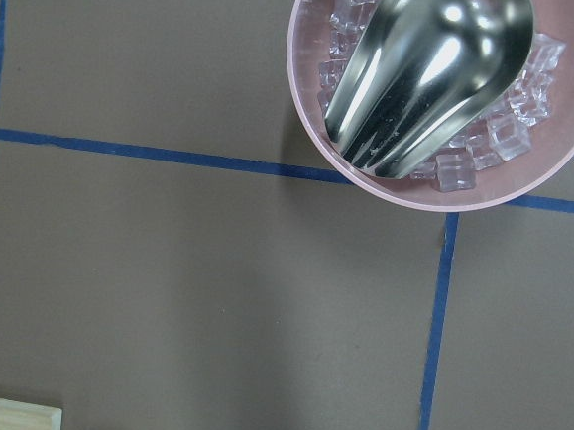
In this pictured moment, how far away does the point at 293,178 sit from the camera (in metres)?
0.387

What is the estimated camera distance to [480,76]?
29.2cm

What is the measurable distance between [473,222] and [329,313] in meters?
0.142

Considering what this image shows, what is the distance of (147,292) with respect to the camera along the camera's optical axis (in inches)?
15.65

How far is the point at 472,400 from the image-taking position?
15.15 inches

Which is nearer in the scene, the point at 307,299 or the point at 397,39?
the point at 397,39

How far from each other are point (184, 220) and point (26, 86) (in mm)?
181

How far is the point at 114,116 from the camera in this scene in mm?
394

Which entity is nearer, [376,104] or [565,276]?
[376,104]

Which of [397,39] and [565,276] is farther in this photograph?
[565,276]

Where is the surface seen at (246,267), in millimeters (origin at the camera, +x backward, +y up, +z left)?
(-392, -44, 35)

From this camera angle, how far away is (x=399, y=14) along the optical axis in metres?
0.294

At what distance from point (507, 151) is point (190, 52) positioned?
10.38 inches

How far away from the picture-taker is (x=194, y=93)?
389 millimetres

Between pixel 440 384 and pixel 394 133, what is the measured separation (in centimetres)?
21.9

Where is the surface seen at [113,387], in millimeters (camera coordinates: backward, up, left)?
(-402, -151, 151)

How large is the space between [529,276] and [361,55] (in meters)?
0.232

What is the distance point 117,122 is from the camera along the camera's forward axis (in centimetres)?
39.4

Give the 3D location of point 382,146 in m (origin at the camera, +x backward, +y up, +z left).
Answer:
(-0.318, 0.048, -0.066)

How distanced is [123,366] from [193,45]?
0.283 metres

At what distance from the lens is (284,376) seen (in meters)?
0.393
